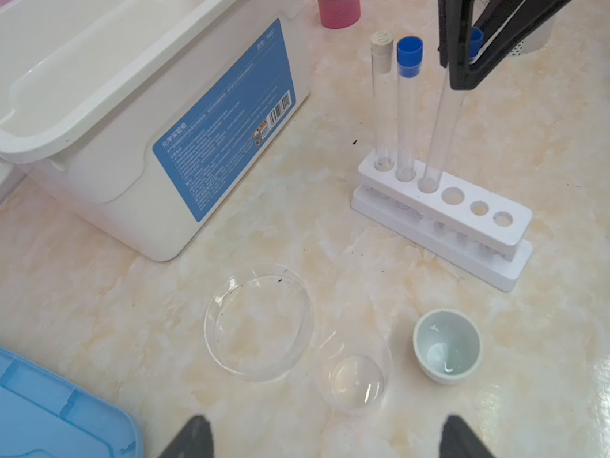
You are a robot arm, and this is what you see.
Nudging the blue cap at (411, 47) sideways with fingers on its right side in the camera's view: toward the gripper or away from the gripper?
=> toward the gripper
Should the operator aim the camera further right or left to push the white plastic storage bin at (131, 83) out of the frame sooner?
=> right
To spot the blue cap at (411, 47) near the end of an edge-to-edge sweep of the photo, should the sweep begin at the right or left edge?
=> left
Would panning the wrist camera slightly right bring the white plastic storage bin at (131, 83) nearer the image centre?
=> no
